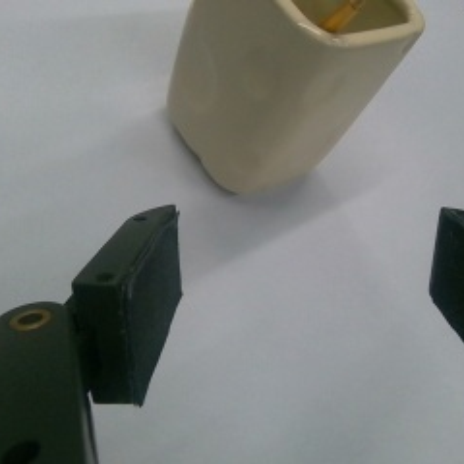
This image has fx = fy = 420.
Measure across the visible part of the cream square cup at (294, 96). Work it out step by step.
Real span ≈ 10.6 cm
Endpoints: (169, 96), (372, 96)
Span in pixels = 372 - 169 = 203 px
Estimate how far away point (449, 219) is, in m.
0.100
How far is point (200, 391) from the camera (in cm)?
17.9
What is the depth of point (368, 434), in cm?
19.9
